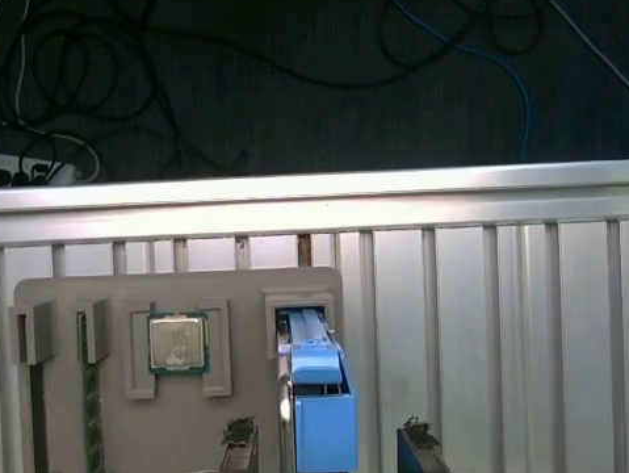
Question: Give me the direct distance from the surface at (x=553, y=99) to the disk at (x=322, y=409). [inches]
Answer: 47.4 inches

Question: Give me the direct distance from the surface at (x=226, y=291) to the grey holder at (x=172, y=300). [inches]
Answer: 1.3 inches

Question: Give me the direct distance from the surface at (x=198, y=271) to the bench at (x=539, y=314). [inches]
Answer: 8.6 inches

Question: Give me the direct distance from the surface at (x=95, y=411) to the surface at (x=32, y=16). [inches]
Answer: 44.3 inches

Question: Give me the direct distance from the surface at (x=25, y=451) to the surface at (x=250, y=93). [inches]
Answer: 37.2 inches

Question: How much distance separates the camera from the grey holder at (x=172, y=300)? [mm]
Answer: 317 millimetres

